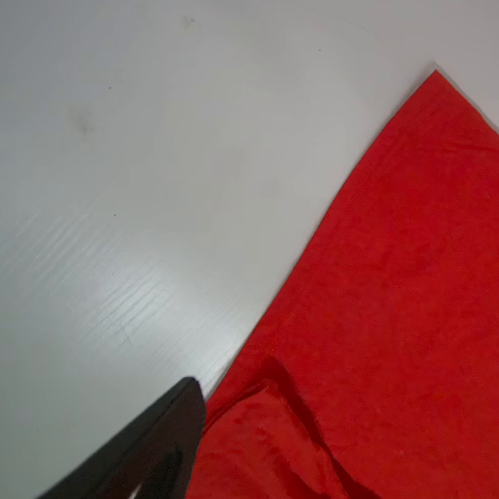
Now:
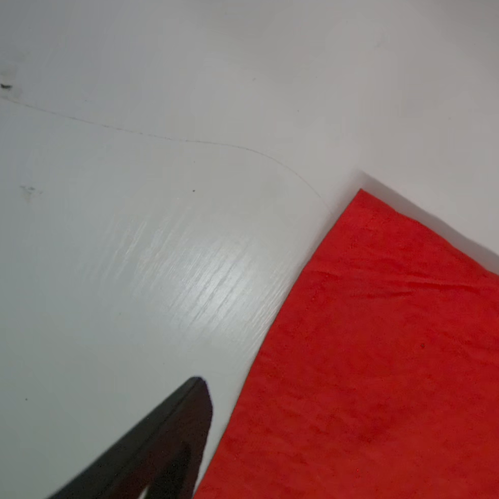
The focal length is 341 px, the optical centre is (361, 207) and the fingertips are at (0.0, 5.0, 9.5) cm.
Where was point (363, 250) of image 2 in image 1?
[431, 115]
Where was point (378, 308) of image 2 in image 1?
[434, 160]
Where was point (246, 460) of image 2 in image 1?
[313, 291]
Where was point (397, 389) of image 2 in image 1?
[437, 230]
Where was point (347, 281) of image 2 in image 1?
[416, 136]
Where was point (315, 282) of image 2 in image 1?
[395, 133]
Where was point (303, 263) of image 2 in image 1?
[388, 119]
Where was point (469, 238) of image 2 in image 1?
[495, 120]
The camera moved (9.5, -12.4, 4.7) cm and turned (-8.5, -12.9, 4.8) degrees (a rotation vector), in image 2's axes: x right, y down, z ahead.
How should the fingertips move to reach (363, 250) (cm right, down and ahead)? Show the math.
Match in image 1: (431, 115)
Lens distortion: small
Without the rotation = (431, 115) rotated by (8.5, 12.9, -4.8) degrees = (512, 38)
Disparity in y = 38 - 250 = -212 px
Pixels from centre = 38 - 207 = -169 px
Depth = (focal length * move down - pixels from centre * move ahead) / disparity = (341 * (-12.4) - (-169) * 4.7) / (-212) = (-4228.4 - (-794.3)) / (-212) = -3434.1 / (-212) = 16.2 cm
Right of the camera = (x - centre x) * depth / focal length = (363 - 361) * 16.2 / 341 = 0.1 cm
Down from the camera = (y - centre y) * depth / focal length = (250 - 207) * 16.2 / 341 = 2.0 cm
From the fingertips = (right, down, depth) - fingertips = (0.1, 2.0, 16.2) - (0.0, 5.0, 9.5) = (0.1, -3.0, 6.7) cm
Would closing now pinch that exact spot? no
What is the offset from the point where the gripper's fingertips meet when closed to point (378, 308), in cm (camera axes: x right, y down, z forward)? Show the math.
Match in image 1: (434, 160)
Lens distortion: small
Without the rotation = (434, 160) rotated by (8.5, 12.9, -4.8) degrees = (517, 91)
Disparity in y = 91 - 308 = -217 px
Pixels from centre = 91 - 207 = -116 px
Depth = (focal length * move down - pixels from centre * move ahead) / disparity = (341 * (-12.4) - (-116) * 4.7) / (-217) = (-4228.4 - (-545.2)) / (-217) = -3683.2 / (-217) = 17.0 cm
Right of the camera: about 0.8 cm
Down from the camera: about 4.7 cm
From the fingertips = (right, down, depth) - fingertips = (0.8, 4.7, 17.0) - (0.0, 5.0, 9.5) = (0.8, -0.3, 7.5) cm
Would closing now pinch that exact spot? no
